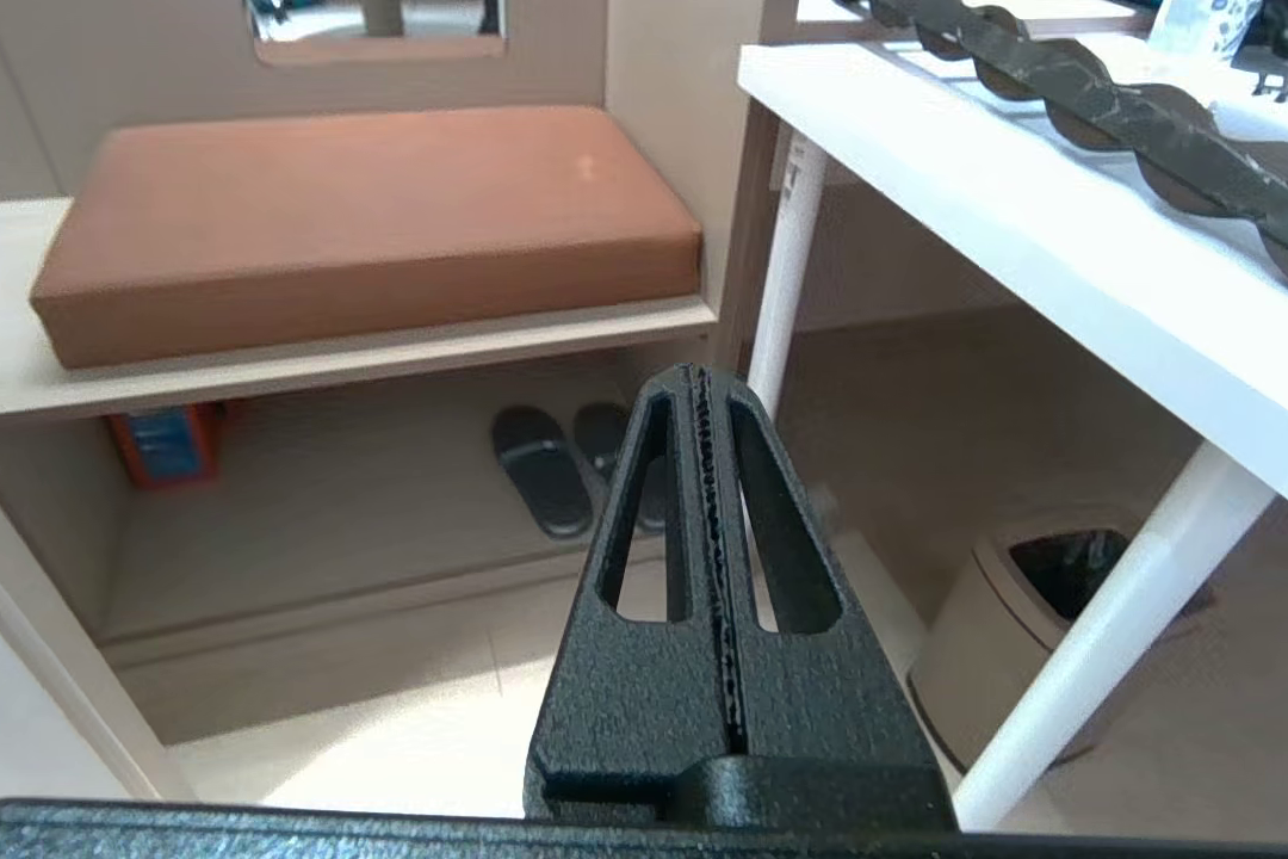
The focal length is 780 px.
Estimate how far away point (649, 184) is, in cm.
99.4
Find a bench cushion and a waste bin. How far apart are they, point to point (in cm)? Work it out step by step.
Bench cushion: pixel (264, 230), depth ≈ 83.0 cm
Waste bin: pixel (1016, 552), depth ≈ 89.7 cm
Gap across the image ≈ 91.3 cm
Depth gap = 89.7 − 83.0 = 6.7 cm
Total distance = √(gap across the image² + depth gap²) = √(91.3² + 6.7²) = 91.5 cm
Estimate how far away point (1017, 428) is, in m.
1.48
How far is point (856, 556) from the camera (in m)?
1.21
